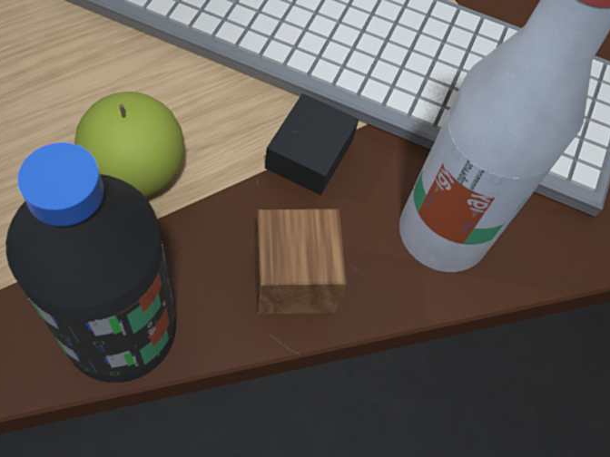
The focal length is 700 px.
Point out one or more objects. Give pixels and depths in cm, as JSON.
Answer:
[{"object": "cube", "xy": [299, 261], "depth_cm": 39.2}, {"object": "bottle", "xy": [92, 264], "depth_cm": 28.3}, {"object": "block", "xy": [310, 143], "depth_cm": 45.8}]

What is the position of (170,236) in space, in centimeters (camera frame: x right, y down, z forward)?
(-8.6, 0.5, 44.4)

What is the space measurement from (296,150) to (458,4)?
195 mm

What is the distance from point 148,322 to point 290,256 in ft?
0.30

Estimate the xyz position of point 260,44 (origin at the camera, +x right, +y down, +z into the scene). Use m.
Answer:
(-0.032, -0.133, 0.503)

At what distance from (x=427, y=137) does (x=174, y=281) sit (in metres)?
0.20

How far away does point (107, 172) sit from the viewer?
1.340ft

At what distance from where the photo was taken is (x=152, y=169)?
0.41 metres

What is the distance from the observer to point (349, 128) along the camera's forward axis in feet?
1.53

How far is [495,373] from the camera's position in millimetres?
1218

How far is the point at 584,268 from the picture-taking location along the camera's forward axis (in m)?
0.46

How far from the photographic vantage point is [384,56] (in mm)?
508

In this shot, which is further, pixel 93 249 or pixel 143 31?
pixel 143 31

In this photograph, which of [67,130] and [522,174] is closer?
[522,174]

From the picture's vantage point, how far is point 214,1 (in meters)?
0.52

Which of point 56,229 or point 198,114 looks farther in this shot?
point 198,114

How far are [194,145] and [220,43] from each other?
0.269 feet

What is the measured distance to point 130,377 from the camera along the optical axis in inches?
15.50
